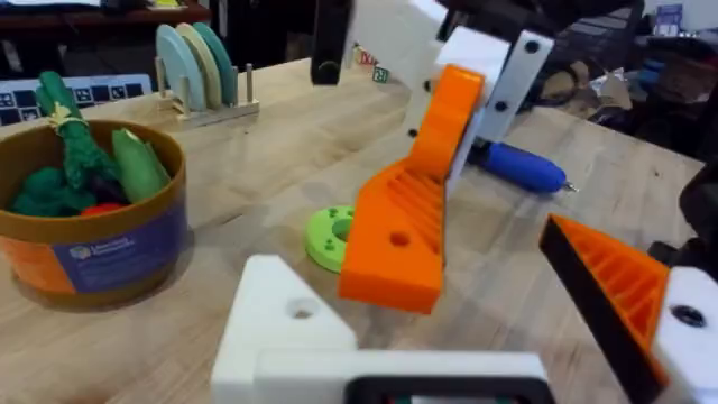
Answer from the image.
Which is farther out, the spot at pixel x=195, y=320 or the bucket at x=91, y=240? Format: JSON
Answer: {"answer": "spot at pixel x=195, y=320"}
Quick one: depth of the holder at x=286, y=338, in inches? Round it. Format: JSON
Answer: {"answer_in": 4}
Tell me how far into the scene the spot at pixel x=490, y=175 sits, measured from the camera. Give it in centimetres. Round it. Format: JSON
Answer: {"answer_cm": 59}
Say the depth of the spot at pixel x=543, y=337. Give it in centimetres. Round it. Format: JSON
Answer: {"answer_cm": 37}
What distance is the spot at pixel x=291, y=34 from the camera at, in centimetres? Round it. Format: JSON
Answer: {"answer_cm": 244}
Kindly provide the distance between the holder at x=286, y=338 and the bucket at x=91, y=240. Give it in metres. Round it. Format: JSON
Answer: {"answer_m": 0.23}
